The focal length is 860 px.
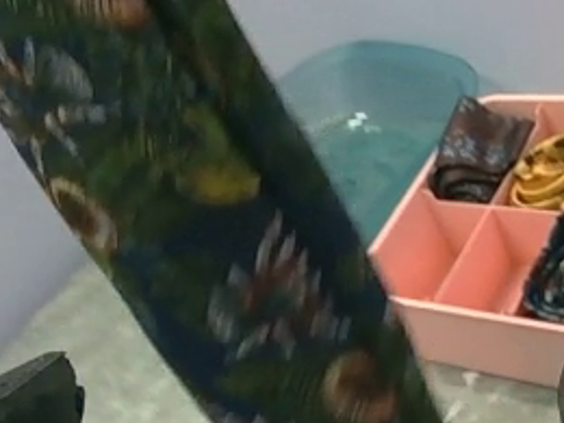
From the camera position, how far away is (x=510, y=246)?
2.153ft

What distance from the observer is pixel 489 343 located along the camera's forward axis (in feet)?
1.893

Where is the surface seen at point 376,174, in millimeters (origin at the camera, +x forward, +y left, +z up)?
(852, -95, 36)

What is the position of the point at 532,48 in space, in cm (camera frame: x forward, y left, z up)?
(77.3, -22.9, 14.8)

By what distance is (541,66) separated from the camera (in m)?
0.781

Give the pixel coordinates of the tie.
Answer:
[289, 317]

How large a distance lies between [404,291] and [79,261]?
0.468 meters

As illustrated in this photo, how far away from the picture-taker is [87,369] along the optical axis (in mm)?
821

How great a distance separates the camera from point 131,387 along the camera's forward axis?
0.775 metres

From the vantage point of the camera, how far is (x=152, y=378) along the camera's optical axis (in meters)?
0.772

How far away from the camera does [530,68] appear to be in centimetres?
78.9

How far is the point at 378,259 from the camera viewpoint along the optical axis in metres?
0.645
